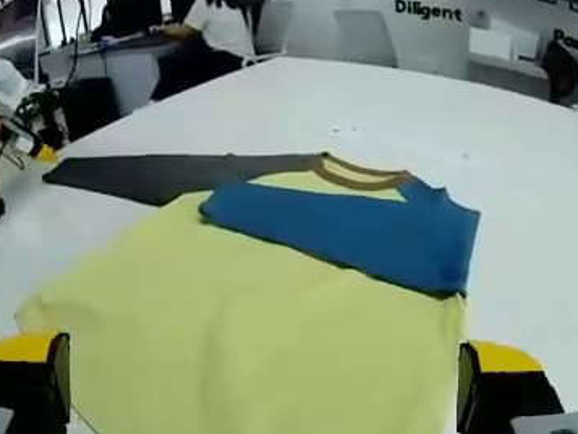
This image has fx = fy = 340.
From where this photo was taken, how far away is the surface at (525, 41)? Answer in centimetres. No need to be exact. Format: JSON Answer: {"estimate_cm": 157}
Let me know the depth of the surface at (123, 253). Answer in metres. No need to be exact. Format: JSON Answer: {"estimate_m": 0.39}
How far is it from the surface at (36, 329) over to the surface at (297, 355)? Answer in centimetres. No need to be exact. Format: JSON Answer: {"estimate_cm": 27}
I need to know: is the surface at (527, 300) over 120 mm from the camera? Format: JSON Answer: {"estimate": true}
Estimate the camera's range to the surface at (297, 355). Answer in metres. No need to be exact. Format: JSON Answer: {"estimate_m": 0.26}
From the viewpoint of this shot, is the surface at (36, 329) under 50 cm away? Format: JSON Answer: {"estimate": true}
